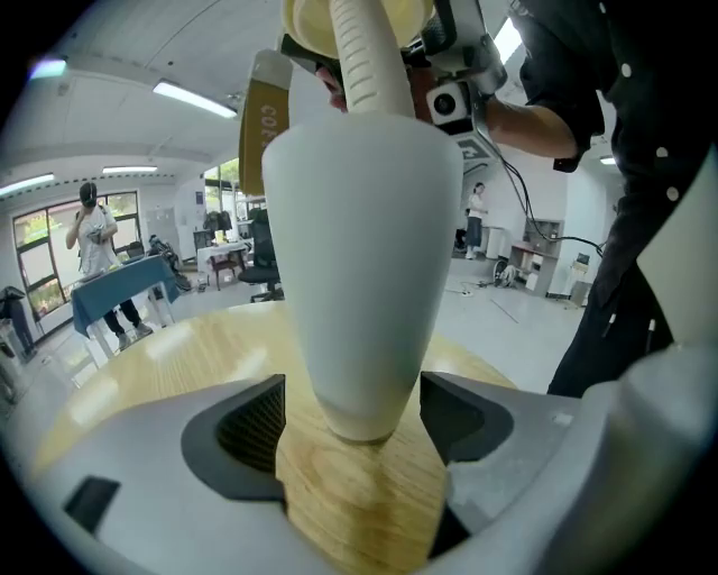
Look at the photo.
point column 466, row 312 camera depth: 1.78 metres
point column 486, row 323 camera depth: 1.56 metres
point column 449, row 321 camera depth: 1.64 metres
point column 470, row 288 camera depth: 2.44 metres
